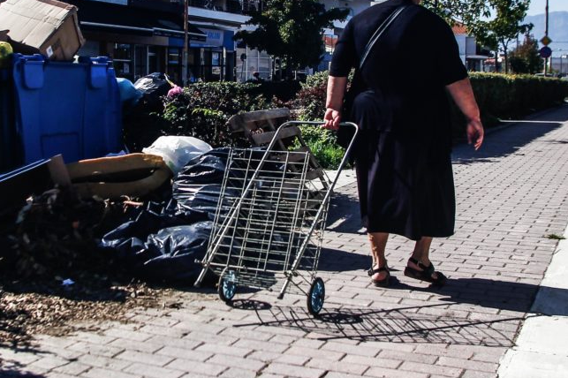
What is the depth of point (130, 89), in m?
8.648
